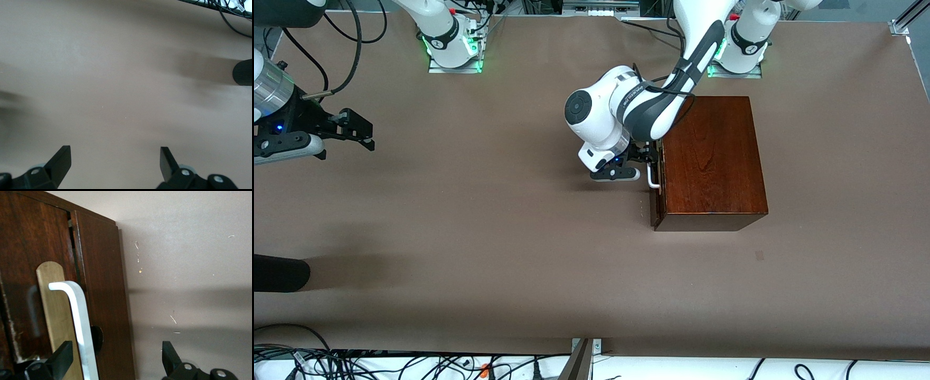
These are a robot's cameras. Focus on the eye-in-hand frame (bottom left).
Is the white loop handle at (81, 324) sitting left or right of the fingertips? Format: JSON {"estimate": "left"}
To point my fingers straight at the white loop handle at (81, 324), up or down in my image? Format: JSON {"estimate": "up"}
